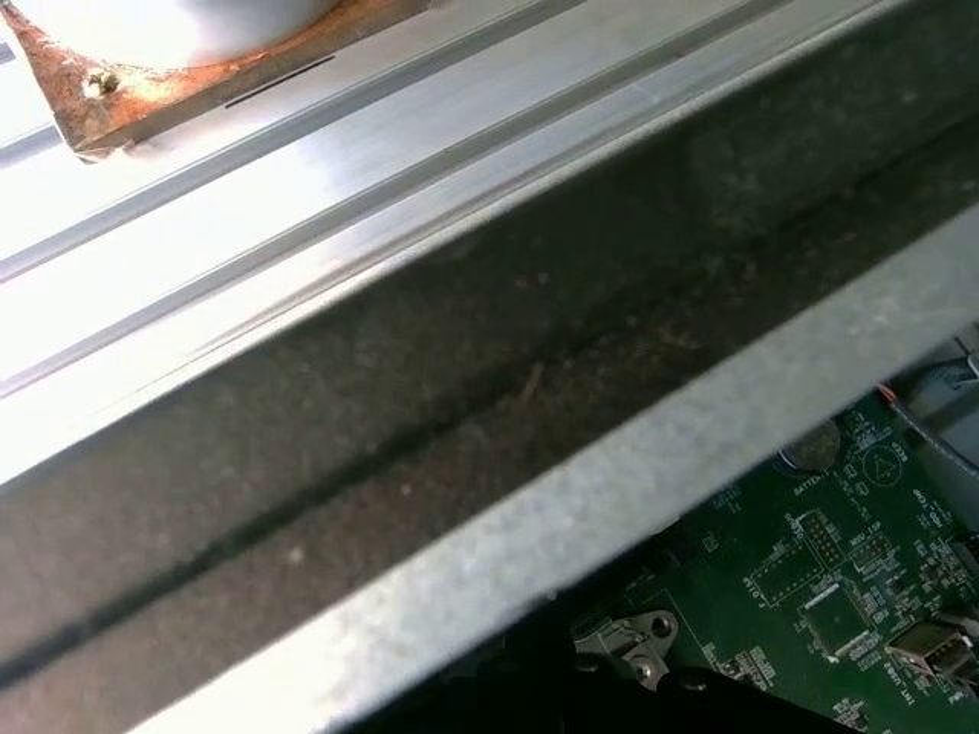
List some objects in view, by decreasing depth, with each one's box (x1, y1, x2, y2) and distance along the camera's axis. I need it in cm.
- rusty metal plate: [0, 0, 430, 161]; 20.9 cm
- gray metal bar: [0, 0, 913, 483]; 20.4 cm
- green circuit board: [583, 398, 979, 734]; 17.6 cm
- gray metal bar: [133, 206, 979, 734]; 2.9 cm

